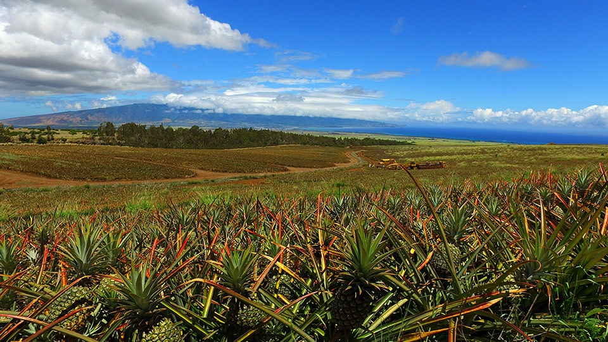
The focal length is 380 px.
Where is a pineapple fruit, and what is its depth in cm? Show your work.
Pixel: (358, 278)
Endpoints: (344, 331), (370, 230)
Apparent size = √((370 − 344)² + (331 − 230)²) = 104 px
Real size ≈ 31.0 cm
Distance = focal length × real size / apparent size = 380 × 31.0 / 104 = 113.3 cm
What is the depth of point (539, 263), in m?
1.129
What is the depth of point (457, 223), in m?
1.195
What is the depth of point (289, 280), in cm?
115.6
